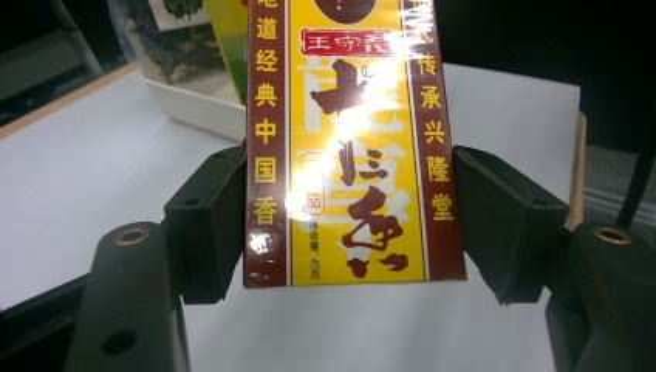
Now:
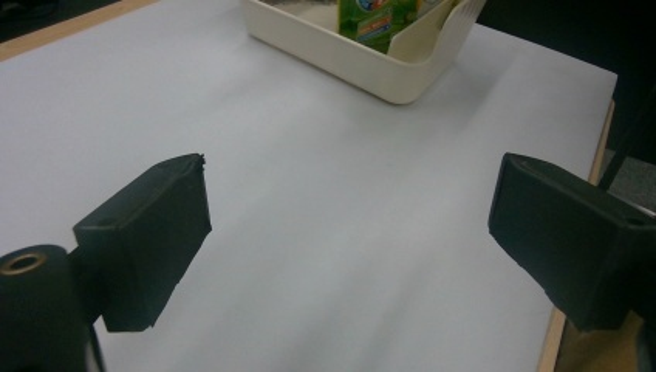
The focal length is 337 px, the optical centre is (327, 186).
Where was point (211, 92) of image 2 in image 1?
[118, 190]
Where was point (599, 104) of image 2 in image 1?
[565, 124]
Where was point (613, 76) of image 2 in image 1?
[575, 90]
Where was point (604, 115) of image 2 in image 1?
[573, 136]
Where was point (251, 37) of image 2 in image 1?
[171, 120]
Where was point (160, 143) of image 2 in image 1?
[45, 266]
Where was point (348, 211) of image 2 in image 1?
[262, 323]
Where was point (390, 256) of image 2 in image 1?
out of view
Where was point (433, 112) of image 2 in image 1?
hidden
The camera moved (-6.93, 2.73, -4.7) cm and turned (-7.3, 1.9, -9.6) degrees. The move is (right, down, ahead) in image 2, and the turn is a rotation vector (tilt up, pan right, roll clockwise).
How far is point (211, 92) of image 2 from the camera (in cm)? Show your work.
Match in image 1: (118, 190)
Lens distortion: small
With the camera's turn undone = (118, 190) rotated by (7.3, -1.9, 9.6) degrees = (105, 109)
Parallax in x = 105 - 211 = -106 px
Pixels from centre = 105 - 327 = -222 px
Depth = (focal length × move right - pixels from centre × move ahead) / parallax = (337 × (-6.93) - (-222) × (-4.7)) / (-106) = (-2335.41 - 1043.4) / (-106) = -3378.81 / (-106) = 31.9 cm
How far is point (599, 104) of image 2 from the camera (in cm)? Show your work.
Match in image 1: (565, 124)
Lens distortion: small
With the camera's turn undone = (565, 124) rotated by (7.3, -1.9, 9.6) degrees = (565, 121)
Parallax in x = 565 - 599 = -34 px
Pixels from centre = 565 - 327 = 238 px
Depth = (focal length × move right - pixels from centre × move ahead) / parallax = (337 × (-6.93) - 238 × (-4.7)) / (-34) = (-2335.41 - (-1118.6)) / (-34) = -1216.81 / (-34) = 35.8 cm
